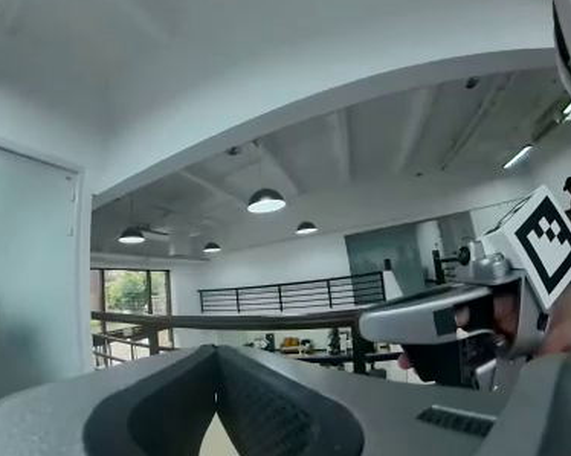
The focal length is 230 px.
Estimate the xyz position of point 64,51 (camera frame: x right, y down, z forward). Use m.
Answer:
(-2.067, -1.922, 1.305)

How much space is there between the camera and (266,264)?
7.121 meters

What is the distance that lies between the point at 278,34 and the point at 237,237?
6.211 meters

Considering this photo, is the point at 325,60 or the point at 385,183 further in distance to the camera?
the point at 385,183

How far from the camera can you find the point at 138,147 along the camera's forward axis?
5.373 ft

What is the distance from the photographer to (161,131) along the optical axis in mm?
1578

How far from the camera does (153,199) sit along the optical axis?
16.184ft

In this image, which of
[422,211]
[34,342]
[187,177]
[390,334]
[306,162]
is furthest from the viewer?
[422,211]

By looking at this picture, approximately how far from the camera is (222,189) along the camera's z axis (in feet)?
16.681

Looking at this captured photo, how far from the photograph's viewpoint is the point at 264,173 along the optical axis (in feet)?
17.171

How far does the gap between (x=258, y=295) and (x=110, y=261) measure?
4.434 meters

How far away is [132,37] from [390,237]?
7.393 metres

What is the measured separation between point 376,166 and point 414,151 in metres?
1.032

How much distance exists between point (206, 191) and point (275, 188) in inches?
73.08

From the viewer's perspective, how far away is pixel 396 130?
4591 mm

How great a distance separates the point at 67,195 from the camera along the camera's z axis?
144.4 cm

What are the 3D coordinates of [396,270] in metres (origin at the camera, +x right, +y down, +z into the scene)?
(3.308, 1.220, 6.885)

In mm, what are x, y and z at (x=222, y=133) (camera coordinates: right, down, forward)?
(-390, -630, 1417)

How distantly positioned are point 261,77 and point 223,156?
9.998ft

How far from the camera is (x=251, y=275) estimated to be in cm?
712.4

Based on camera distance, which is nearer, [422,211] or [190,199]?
[190,199]

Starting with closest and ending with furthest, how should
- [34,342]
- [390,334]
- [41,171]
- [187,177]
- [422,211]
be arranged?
[390,334] < [34,342] < [41,171] < [187,177] < [422,211]

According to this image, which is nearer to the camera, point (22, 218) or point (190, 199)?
point (22, 218)
